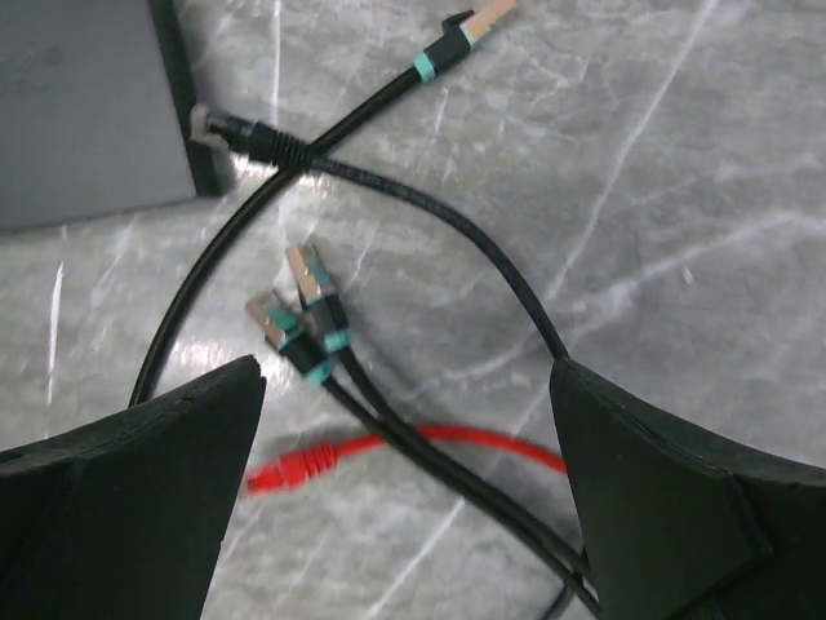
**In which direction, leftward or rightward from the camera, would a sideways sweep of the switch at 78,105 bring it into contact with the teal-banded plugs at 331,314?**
rightward

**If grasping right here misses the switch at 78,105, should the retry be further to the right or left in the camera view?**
left

